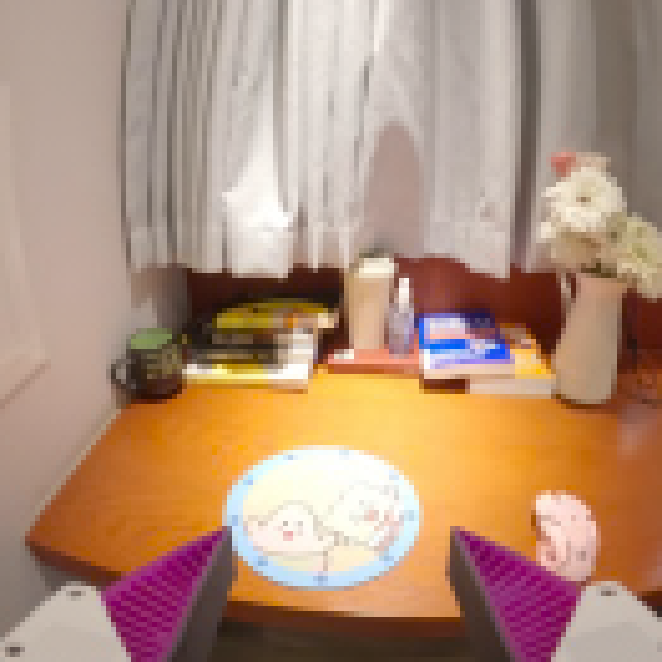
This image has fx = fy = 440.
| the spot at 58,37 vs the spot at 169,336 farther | the spot at 169,336 |
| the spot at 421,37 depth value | 561mm |
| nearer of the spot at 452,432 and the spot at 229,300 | the spot at 452,432 |
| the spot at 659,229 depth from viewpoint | 626mm |
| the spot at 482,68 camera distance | 564mm |
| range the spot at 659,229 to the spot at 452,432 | 547mm |
